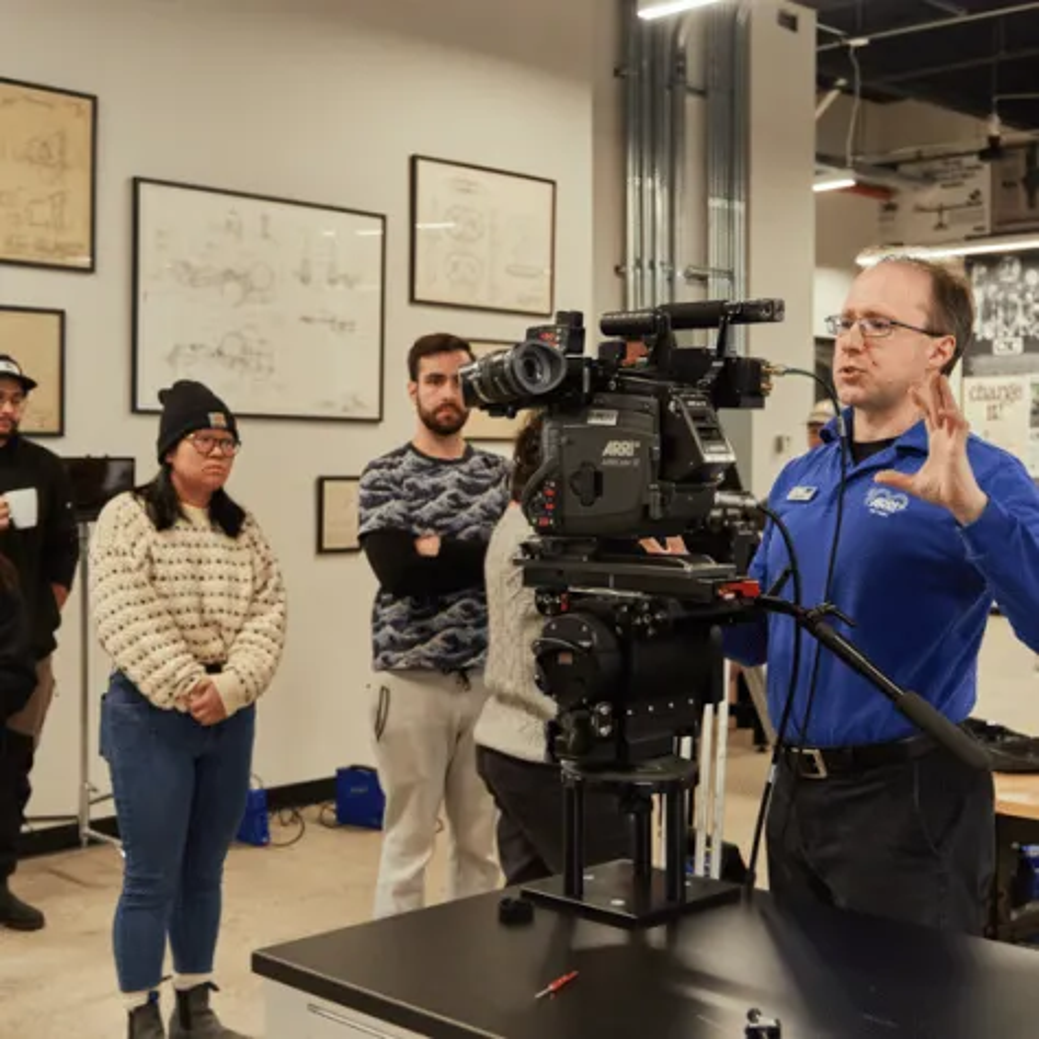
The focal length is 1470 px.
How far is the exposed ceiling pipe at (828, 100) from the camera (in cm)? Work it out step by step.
Edge pixels: (845, 80), (814, 118)
Actual span ~ 35.4 cm
Span in pixels = sqrt((845 - 814)**2 + (118 - 80)**2) = 49 px
Depth = focal length * actual span / span in pixels = 1470 * 35.4 / 49 = 1062.0 cm
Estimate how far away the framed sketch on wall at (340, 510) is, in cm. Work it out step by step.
Edge pixels: (338, 476), (338, 554)
Actual span ~ 31.3 cm
Span in pixels = 554 - 476 = 78 px
Depth = focal length * actual span / span in pixels = 1470 * 31.3 / 78 = 589.9 cm
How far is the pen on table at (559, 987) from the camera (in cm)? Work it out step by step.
Edge pixels: (536, 999), (577, 971)
Actual span ~ 5.1 cm
Span in pixels = sqrt((577 - 536)**2 + (999 - 971)**2) = 50 px
Depth = focal length * actual span / span in pixels = 1470 * 5.1 / 50 = 149.9 cm
